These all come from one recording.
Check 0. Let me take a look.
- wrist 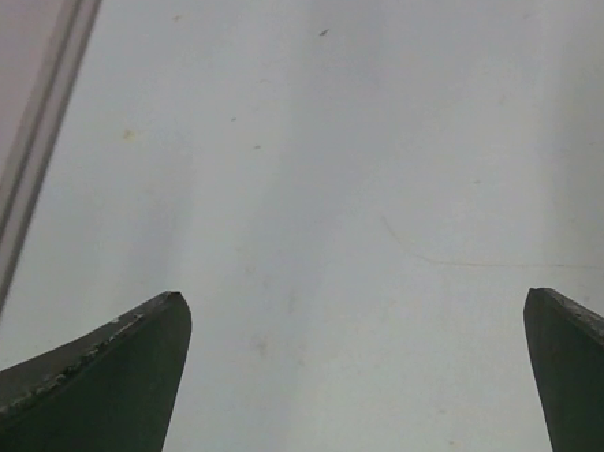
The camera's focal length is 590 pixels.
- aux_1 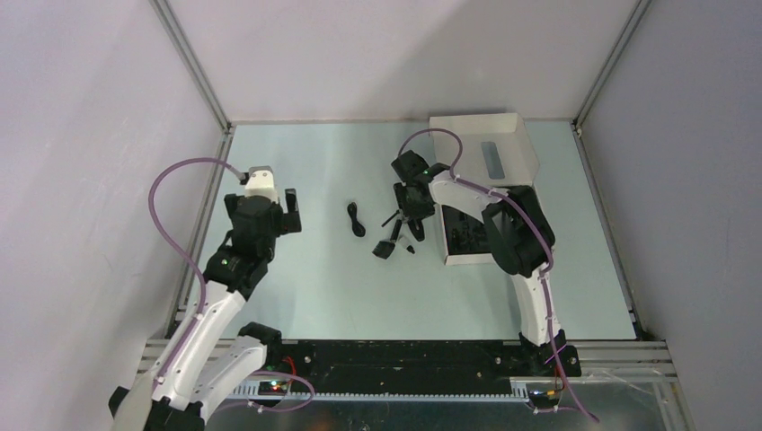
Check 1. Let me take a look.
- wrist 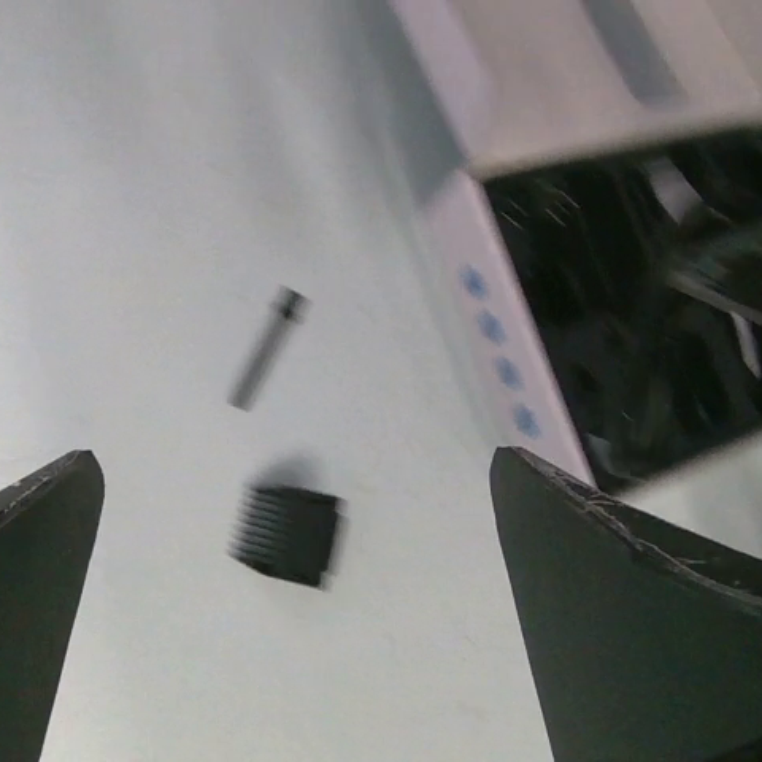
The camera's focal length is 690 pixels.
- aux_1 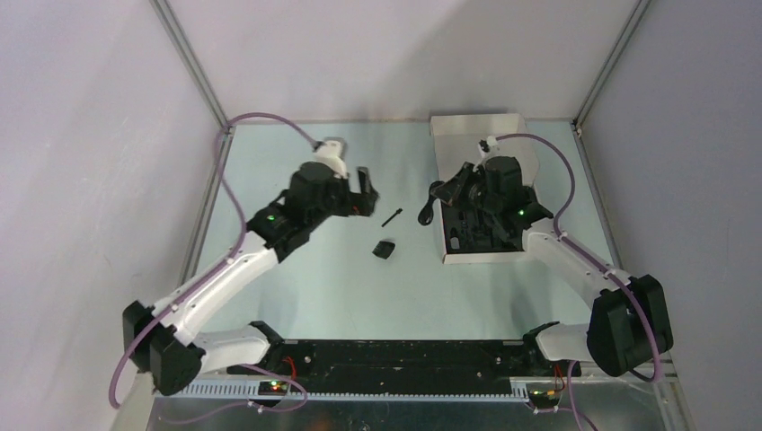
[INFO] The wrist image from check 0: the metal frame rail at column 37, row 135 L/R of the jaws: left
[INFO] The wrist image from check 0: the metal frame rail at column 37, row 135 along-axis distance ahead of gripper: 262 mm
